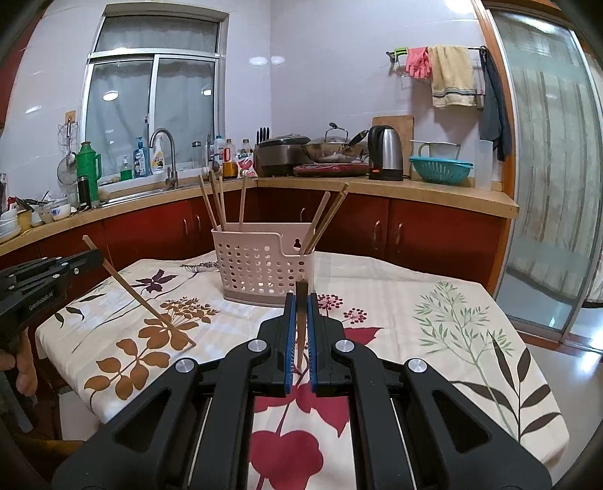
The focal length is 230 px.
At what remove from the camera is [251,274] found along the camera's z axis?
0.415m

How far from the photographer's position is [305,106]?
1.503 meters

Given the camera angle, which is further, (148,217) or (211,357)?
(148,217)

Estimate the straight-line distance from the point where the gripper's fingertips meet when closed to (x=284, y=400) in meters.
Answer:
0.186

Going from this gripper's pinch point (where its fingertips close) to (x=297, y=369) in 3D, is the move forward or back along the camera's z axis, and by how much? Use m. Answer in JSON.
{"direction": "forward", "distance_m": 0.124}

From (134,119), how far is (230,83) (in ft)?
2.547

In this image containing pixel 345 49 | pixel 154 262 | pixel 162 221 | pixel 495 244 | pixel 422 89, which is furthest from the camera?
pixel 345 49

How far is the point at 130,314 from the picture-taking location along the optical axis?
0.371 m

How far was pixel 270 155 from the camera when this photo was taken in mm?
1232

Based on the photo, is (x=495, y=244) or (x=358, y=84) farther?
(x=358, y=84)

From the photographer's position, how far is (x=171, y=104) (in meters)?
1.324

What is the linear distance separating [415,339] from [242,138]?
176.1 cm

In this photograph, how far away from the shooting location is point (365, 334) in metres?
0.340

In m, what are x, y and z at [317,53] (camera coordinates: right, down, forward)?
(0.115, -1.372, 1.270)

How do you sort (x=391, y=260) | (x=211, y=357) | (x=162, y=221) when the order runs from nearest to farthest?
1. (x=211, y=357)
2. (x=391, y=260)
3. (x=162, y=221)

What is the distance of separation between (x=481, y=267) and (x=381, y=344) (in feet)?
1.545

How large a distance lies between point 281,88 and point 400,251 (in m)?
1.645

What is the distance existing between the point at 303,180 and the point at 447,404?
37.26 inches

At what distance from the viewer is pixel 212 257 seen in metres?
0.726

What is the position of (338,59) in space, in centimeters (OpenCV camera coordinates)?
(24.3, -123.2, 118.7)

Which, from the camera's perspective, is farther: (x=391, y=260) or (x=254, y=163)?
(x=254, y=163)

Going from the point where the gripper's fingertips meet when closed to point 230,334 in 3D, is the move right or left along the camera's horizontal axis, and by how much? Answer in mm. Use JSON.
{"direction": "left", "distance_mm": 120}

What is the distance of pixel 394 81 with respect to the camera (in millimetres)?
1009

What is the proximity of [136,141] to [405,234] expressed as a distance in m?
1.637

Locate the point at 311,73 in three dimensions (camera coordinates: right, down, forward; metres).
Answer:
(0.069, -1.238, 1.372)

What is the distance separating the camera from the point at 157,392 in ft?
0.149

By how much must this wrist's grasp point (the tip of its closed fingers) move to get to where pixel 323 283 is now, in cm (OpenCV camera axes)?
(4.7, 5.3, 38.1)
